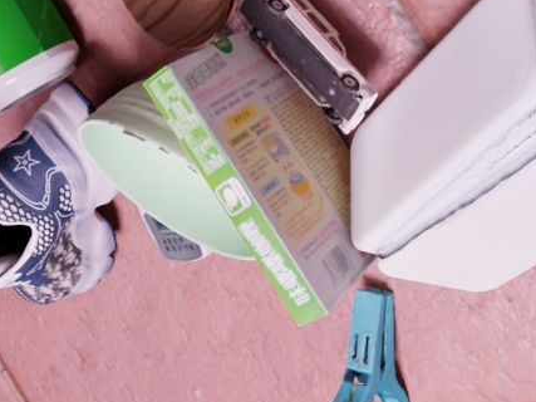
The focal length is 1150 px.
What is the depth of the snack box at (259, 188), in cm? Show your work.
Edges: (197, 49), (351, 287)
Real span ≈ 17.4 cm
Apparent span = √((351 - 197)² + (287 - 49)²) = 283 px
Depth = focal length · real span / apparent span = 1150 · 17.4 / 283 = 70.7 cm
